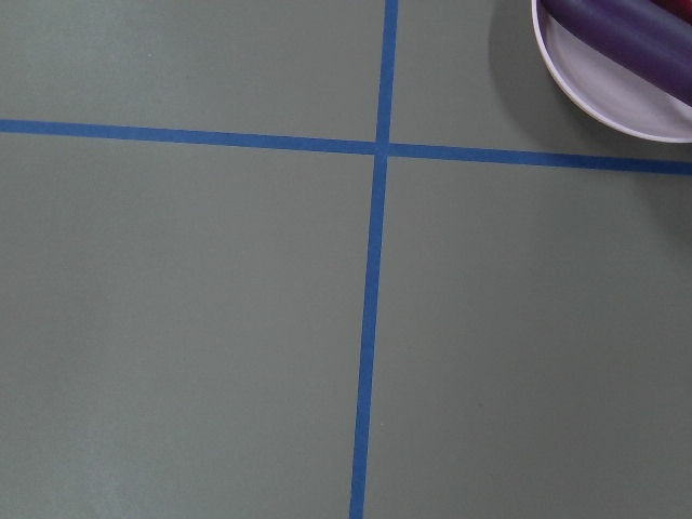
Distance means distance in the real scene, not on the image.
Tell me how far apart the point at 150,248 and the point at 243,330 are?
0.307ft

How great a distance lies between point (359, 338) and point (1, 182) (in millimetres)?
298

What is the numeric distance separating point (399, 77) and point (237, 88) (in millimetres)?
123

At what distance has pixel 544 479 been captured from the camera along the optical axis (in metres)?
0.359

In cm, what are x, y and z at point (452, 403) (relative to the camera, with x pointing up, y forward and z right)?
(-10.3, 36.4, 7.7)

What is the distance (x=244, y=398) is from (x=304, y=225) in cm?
13.5

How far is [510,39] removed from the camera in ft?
1.238

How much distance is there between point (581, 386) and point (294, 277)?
0.223 metres

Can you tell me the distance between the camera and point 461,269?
0.369 meters

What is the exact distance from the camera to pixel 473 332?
1.202 feet

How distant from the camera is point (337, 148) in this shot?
1.235ft

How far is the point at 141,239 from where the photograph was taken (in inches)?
14.83

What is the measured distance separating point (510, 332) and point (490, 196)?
0.332 feet

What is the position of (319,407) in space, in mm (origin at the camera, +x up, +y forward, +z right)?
(-106, 366, -19)

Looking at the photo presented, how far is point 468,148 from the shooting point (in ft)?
1.227

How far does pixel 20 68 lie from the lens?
0.387 metres

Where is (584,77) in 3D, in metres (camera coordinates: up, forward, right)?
(0.135, 0.367, 0.175)

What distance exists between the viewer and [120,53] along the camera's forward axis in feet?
1.263
